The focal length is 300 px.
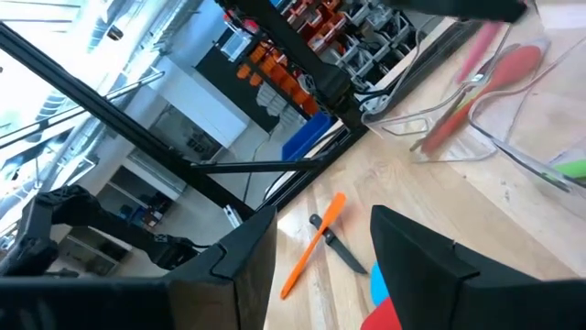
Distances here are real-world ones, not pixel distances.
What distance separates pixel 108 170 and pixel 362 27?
5.00 metres

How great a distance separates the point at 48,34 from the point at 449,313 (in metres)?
4.55

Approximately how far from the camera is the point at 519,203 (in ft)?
0.98

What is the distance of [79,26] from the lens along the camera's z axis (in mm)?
3520

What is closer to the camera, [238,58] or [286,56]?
[286,56]

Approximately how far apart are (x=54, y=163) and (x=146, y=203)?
152.6 centimetres

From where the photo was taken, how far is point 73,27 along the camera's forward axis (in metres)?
3.48

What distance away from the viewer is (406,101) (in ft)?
2.03

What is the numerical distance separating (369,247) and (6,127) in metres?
4.62

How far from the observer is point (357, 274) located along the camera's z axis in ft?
1.34

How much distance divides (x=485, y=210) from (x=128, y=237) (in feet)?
2.59

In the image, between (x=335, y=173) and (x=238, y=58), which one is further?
(x=238, y=58)

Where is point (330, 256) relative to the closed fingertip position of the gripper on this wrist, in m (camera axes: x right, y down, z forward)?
(0.049, 0.127, 0.367)

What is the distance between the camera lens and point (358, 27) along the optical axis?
2098 mm

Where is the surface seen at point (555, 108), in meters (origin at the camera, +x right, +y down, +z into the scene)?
(0.305, -0.067, 0.340)

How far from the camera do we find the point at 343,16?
202.3cm

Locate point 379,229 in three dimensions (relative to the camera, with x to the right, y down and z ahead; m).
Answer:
(0.028, 0.021, 0.097)

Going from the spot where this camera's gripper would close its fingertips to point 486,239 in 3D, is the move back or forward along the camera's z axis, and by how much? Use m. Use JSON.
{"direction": "forward", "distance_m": 0.192}

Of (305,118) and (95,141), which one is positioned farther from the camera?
(95,141)

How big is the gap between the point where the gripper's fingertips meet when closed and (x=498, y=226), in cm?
28.1

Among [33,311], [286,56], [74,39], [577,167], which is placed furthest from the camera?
[74,39]

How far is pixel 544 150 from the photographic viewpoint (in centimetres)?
31.6

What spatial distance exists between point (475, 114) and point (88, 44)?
4.62 metres

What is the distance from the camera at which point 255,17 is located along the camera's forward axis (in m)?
0.53

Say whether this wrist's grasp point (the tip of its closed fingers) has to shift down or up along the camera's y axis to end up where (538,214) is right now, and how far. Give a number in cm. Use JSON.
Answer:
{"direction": "down", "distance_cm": 2.7}

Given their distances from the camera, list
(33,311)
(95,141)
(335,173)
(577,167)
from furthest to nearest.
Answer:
(95,141)
(335,173)
(577,167)
(33,311)

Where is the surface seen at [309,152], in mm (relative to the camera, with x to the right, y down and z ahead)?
(45, -39, 844)
